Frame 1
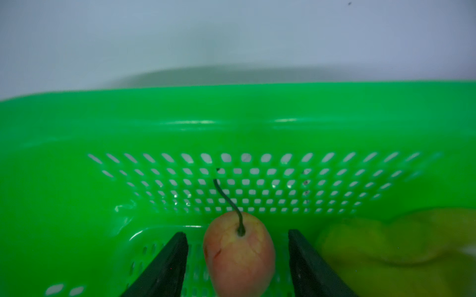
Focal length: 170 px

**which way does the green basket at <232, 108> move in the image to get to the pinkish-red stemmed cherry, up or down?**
down

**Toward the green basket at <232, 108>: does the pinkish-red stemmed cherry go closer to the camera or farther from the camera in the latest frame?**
closer

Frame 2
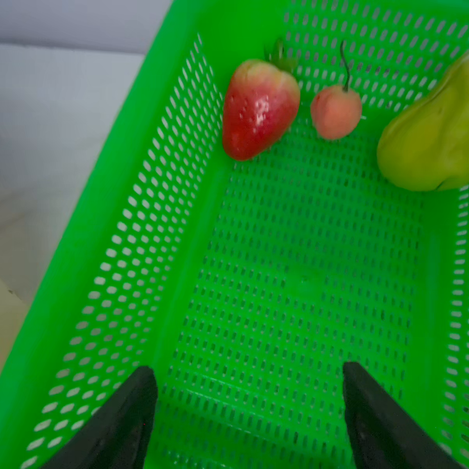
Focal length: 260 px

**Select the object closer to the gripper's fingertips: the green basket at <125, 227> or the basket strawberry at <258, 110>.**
green basket

